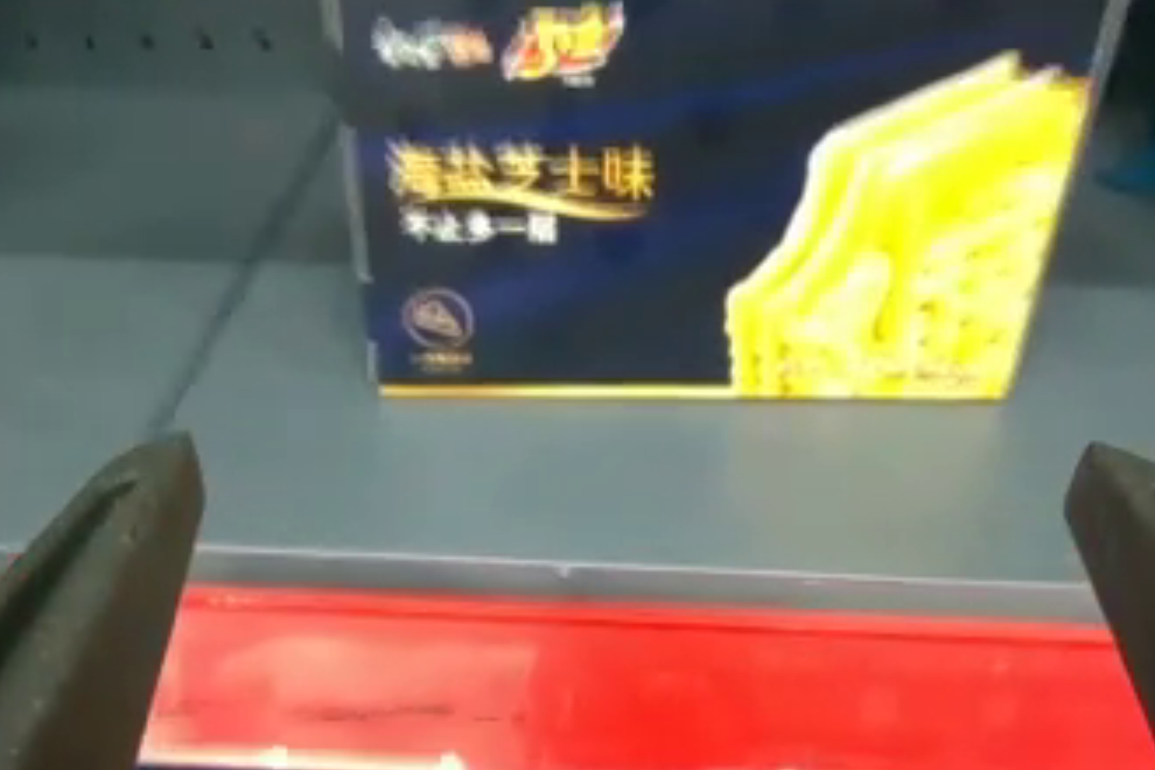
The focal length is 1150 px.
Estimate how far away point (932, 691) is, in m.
0.250
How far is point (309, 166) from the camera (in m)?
0.430
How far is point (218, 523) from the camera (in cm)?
27.0
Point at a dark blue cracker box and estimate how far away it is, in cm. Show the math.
Position in the image: (712, 131)
Edges: (348, 155), (1079, 155)
Size in pixels = 1079 - 348 = 731 px
Actual size ≈ 17.3 cm
Distance = focal length * actual size / size in pixels = 1150 * 17.3 / 731 = 27.2 cm
